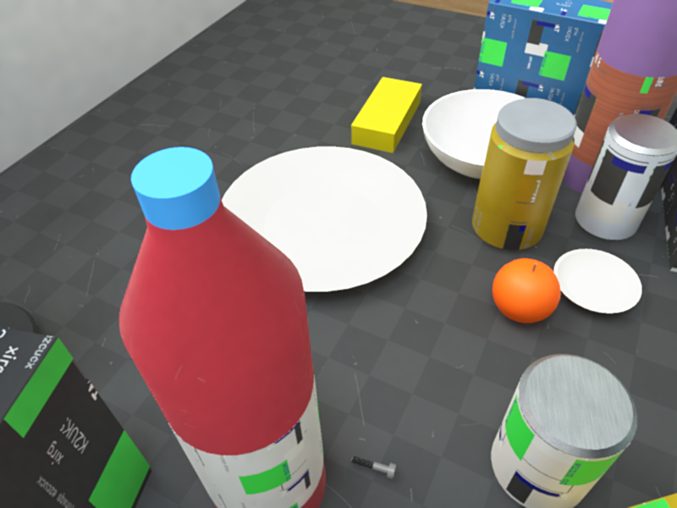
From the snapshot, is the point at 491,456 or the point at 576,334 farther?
the point at 576,334

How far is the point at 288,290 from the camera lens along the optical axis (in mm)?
252

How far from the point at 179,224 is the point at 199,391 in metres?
0.079

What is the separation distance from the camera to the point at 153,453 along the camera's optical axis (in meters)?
0.453

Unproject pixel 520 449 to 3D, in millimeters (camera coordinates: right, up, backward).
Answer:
(124, -132, -372)

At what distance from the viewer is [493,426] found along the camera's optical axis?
1.512 feet

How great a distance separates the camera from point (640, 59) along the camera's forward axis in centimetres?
52.6

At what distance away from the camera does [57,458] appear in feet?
1.048

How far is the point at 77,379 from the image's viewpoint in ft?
1.073

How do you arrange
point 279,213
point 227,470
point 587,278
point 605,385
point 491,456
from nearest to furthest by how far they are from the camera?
1. point 227,470
2. point 605,385
3. point 491,456
4. point 587,278
5. point 279,213

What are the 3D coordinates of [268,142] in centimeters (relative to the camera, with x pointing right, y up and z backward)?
(-9.4, 15.0, -73.9)

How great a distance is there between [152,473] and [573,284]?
0.428 m

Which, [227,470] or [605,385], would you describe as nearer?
[227,470]

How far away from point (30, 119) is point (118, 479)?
536mm

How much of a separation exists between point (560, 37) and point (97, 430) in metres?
0.626

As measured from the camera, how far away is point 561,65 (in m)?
0.665

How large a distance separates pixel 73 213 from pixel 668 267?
667 millimetres

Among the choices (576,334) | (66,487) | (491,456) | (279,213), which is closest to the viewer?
(66,487)

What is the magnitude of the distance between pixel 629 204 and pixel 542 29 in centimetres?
24.0

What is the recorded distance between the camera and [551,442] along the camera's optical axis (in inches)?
13.41

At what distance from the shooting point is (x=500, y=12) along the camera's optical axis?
0.659m

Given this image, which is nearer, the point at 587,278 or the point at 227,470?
the point at 227,470

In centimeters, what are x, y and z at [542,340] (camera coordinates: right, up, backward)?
(19.1, -8.1, -51.6)
